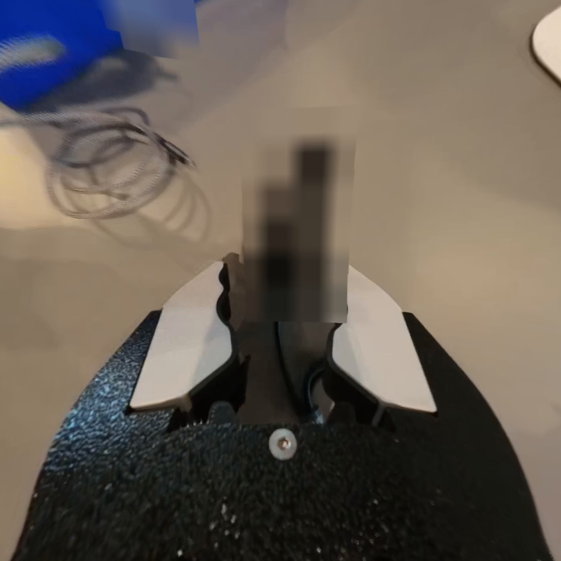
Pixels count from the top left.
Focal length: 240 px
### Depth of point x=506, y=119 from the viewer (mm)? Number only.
179

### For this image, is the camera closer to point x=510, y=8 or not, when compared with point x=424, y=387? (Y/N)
N

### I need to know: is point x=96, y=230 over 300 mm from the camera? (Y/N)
N

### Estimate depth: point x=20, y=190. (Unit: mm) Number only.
165

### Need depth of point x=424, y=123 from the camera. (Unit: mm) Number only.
178

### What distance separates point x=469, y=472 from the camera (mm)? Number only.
49

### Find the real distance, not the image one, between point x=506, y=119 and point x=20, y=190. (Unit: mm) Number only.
360

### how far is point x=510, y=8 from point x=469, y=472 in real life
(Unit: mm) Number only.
335

